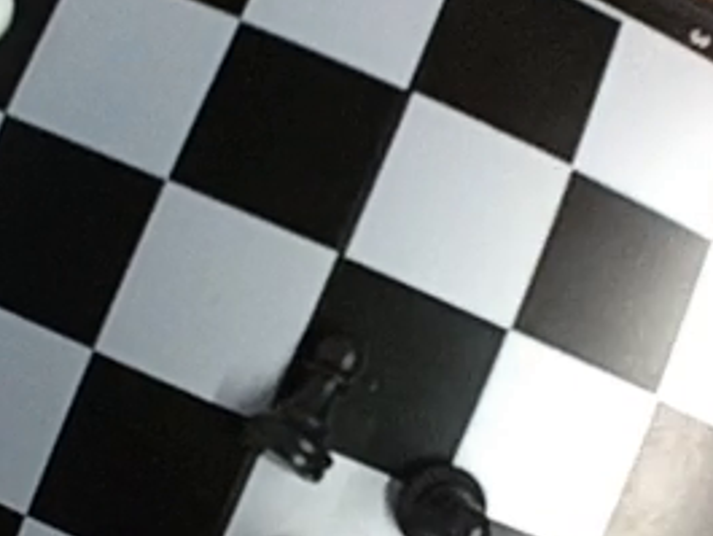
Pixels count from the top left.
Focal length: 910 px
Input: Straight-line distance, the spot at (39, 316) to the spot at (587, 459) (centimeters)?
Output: About 10.0 centimeters
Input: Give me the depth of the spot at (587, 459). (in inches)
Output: About 6.2 inches
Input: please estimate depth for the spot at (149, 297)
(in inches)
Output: About 5.9 inches
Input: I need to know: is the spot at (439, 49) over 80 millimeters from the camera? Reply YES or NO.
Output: YES
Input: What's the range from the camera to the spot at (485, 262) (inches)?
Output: About 6.2 inches
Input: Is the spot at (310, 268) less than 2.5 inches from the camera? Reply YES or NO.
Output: NO
